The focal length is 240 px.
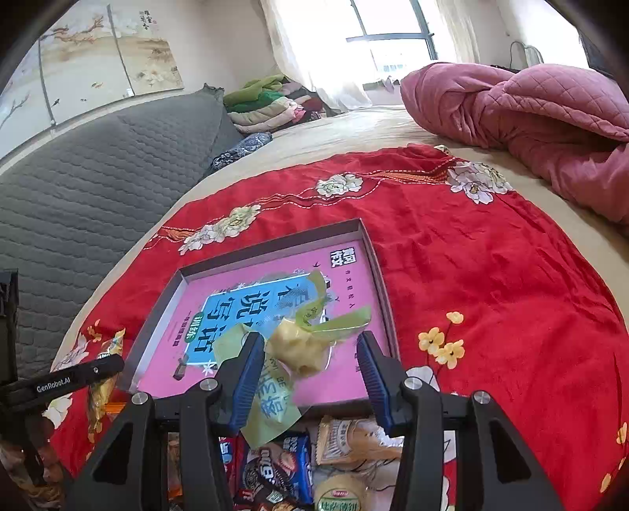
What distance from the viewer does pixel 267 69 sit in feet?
5.988

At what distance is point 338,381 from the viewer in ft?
0.579

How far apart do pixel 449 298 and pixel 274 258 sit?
23.3 cm

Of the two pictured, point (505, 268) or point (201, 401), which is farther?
point (505, 268)

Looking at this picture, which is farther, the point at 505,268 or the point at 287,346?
the point at 505,268

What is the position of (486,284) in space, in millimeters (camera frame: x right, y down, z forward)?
(179, 9, 201)

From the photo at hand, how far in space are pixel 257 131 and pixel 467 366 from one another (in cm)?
194.1

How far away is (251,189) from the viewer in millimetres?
591

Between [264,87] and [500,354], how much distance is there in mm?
2088

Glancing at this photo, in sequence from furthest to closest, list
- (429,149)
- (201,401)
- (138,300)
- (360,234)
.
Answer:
(429,149)
(138,300)
(360,234)
(201,401)

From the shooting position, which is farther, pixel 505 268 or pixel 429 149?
pixel 429 149

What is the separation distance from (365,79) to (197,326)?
2852 millimetres

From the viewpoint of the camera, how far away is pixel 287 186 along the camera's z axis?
0.527 metres

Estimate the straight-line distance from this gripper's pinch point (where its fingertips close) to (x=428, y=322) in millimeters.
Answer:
119

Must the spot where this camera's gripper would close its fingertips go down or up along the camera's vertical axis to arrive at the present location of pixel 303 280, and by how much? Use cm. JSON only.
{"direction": "up", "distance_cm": 3.0}

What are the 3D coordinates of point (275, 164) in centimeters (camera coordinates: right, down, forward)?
(-12.4, -38.3, 76.5)

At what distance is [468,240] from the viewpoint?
0.810 feet

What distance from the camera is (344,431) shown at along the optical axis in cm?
13.0

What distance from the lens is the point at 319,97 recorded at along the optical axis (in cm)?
198.2

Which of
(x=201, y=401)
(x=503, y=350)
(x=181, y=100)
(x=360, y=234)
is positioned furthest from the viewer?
(x=181, y=100)

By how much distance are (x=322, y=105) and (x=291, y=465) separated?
2.649 metres

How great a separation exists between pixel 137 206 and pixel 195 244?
551 mm

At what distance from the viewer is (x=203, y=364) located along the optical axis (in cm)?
22.9

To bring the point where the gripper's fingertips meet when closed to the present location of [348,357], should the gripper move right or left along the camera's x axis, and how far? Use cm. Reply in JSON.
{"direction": "right", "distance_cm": 2.9}

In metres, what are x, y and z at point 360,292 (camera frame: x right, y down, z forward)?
(0.050, 0.018, 0.244)

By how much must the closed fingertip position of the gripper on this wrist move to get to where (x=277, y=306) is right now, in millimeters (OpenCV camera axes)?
(-39, -1, 137)

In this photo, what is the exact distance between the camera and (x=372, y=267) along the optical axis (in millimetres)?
255
